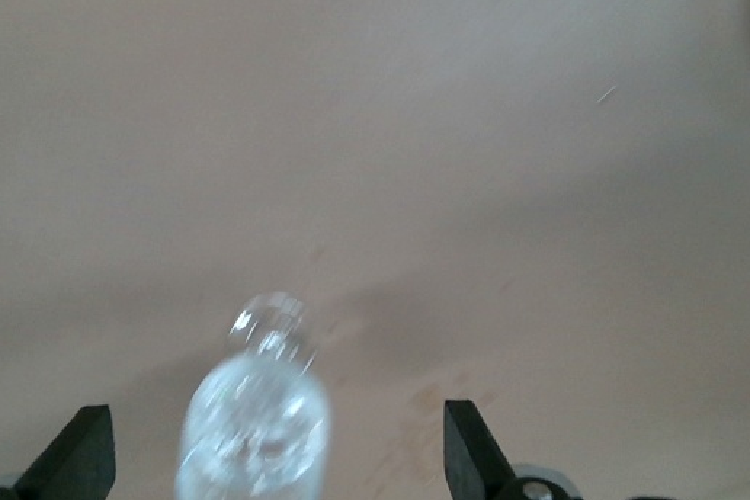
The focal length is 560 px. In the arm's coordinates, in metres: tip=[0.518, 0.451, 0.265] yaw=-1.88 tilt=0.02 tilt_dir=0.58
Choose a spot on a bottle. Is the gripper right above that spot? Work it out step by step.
Bottle: pixel (257, 417)
Going straight down, the gripper lands at: (305, 248)
Gap right in the picture ≈ -0.022 m
Gap up in the picture ≈ -0.063 m
Picture right, in the arm's axes = (cos(yaw), sin(yaw)) = (cos(-1.88), sin(-1.88)) = (-0.304, -0.953)
Picture up, in the arm's axes = (-sin(yaw), cos(yaw)) = (0.953, -0.304)
Move = gap right · picture right + gap up · picture up = -0.022 · (-0.304, -0.953) + (-0.063) · (0.953, -0.304) = (-0.053, 0.040) m
New position = tip + move = (0.518, 0.451) + (-0.053, 0.040) = (0.465, 0.491) m
Distance to move = √((-0.053)² + 0.040²) = 0.066 m
Lined up (within 0.02 m)? 0.066 ≥ 0.02, so no
